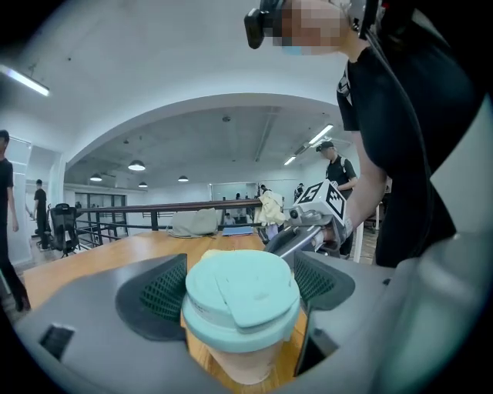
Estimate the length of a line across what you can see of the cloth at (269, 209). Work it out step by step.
Physical size: about 28.5 cm
Edge pixels: (269, 191), (269, 224)
Apparent size = 224 - 191 = 33 px
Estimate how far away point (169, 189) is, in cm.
537.0
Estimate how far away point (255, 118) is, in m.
3.069
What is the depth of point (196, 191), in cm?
562.0
